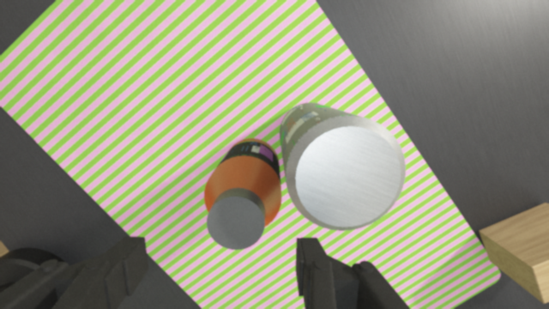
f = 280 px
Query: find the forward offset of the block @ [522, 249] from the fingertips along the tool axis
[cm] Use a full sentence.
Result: For the fingertips to be even with the block @ [522, 249], the arm must advance 10.0 cm.
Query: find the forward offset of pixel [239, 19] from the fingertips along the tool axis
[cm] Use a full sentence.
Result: For the fingertips to be even with pixel [239, 19], the arm must advance 14.6 cm.
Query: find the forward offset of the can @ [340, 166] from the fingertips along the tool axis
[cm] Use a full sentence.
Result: For the fingertips to be even with the can @ [340, 166], the arm must advance 0.9 cm.
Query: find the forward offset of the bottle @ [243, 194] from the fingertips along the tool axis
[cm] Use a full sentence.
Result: For the fingertips to be even with the bottle @ [243, 194], the arm must advance 3.2 cm.
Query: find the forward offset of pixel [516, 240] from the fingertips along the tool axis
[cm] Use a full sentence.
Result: For the fingertips to be even with pixel [516, 240], the arm must advance 11.1 cm.
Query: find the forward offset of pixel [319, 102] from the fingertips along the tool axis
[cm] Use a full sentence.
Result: For the fingertips to be even with pixel [319, 102], the arm must advance 14.4 cm.
